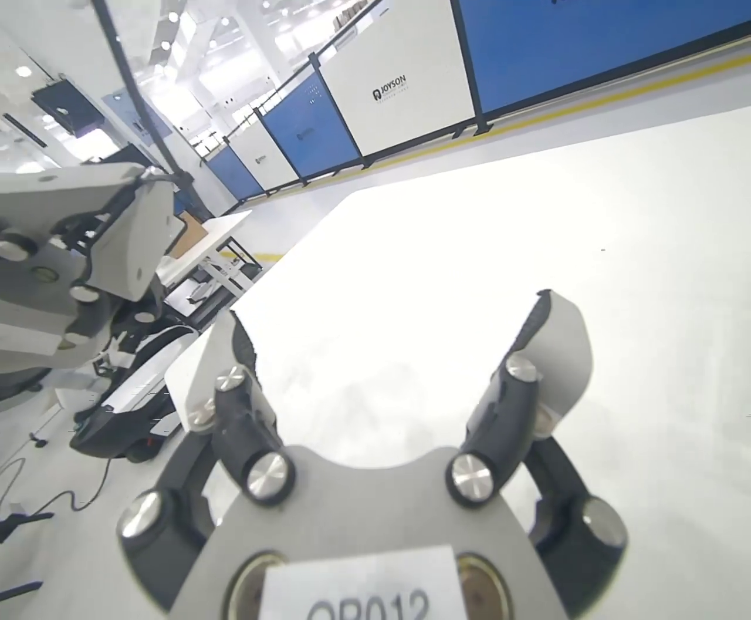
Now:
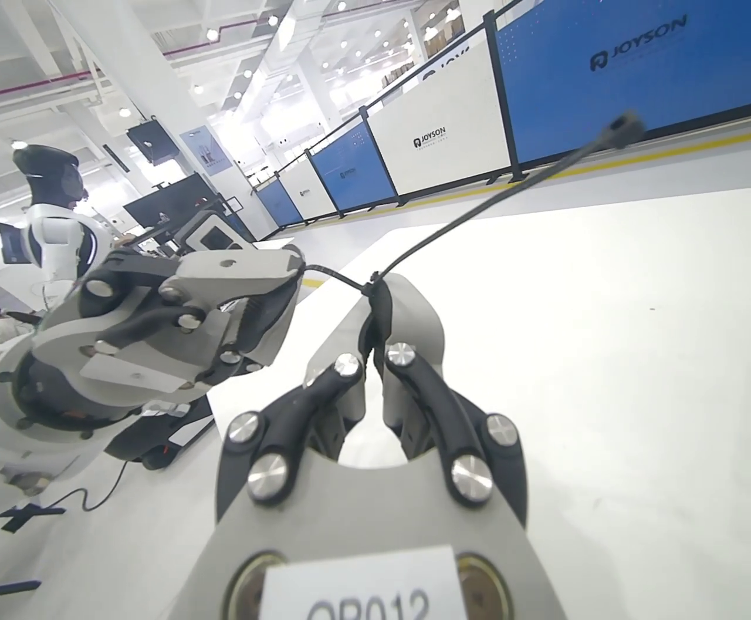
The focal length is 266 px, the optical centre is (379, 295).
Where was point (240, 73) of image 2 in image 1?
[164, 17]
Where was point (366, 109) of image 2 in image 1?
[317, 56]
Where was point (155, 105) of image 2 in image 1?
[62, 62]
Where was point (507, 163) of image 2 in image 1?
[471, 113]
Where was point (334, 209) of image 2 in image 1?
[296, 176]
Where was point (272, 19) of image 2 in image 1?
out of view
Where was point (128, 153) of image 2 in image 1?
[42, 124]
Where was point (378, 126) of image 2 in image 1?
[332, 76]
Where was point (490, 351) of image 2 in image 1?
[455, 309]
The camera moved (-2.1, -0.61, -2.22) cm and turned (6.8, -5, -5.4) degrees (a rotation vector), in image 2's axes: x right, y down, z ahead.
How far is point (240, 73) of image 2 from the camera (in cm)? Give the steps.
Same point in image 1: (164, 17)
Lens distortion: too large to triangulate
Depth by eye ~ 540.1 cm
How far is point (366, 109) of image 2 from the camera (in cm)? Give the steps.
Same point in image 1: (317, 56)
Lens distortion: small
Without the rotation = (317, 56) rotated by (-6.8, 5, 5.4) degrees = (364, 107)
Disparity in x = 364 - 366 = -2 px, too small to triangulate
Depth by eye ~ 261.3 cm
